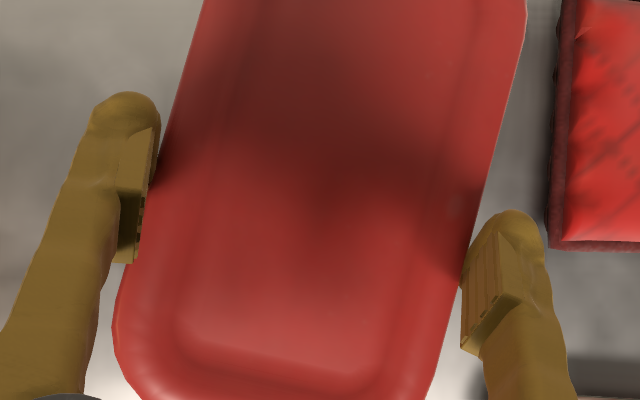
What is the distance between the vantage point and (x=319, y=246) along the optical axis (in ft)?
0.447

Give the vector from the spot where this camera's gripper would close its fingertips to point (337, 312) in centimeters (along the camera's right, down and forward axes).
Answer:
(0.4, 3.6, 0.1)

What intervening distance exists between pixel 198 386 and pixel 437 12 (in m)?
0.134

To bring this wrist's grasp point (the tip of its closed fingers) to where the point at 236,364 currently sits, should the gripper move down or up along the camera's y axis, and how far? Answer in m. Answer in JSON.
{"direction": "down", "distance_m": 0.051}

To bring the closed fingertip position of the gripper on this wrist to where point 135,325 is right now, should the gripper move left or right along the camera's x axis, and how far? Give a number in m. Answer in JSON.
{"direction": "left", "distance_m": 0.052}

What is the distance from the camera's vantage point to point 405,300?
13.9cm

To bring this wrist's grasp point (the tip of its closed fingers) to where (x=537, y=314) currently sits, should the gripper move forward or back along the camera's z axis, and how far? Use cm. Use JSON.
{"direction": "back", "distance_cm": 3.3}

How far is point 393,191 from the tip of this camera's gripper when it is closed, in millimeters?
22

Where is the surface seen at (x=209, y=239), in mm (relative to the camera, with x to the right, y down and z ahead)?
(-32, 12, 132)

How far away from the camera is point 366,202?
138 millimetres

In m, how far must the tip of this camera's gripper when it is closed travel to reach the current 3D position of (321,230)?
0.011

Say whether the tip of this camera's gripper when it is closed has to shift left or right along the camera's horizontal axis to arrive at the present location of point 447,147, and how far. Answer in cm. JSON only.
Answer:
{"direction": "right", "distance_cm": 3.9}

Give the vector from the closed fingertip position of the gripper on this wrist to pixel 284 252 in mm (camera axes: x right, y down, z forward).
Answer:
(-12, 18, -1)

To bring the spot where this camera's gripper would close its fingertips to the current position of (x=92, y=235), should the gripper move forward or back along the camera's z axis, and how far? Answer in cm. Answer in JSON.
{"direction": "back", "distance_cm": 5.4}

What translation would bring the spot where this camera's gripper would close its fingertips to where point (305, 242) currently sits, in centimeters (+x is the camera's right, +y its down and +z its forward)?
(-0.5, 1.5, 0.0)

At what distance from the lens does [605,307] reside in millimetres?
222

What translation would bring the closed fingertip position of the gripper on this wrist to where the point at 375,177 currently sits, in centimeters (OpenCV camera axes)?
(1.6, -0.5, 0.3)

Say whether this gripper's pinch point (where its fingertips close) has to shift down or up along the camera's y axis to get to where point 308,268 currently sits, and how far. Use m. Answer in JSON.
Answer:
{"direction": "down", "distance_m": 0.023}

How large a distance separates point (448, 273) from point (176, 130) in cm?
9.1

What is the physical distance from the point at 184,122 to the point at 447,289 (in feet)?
0.303
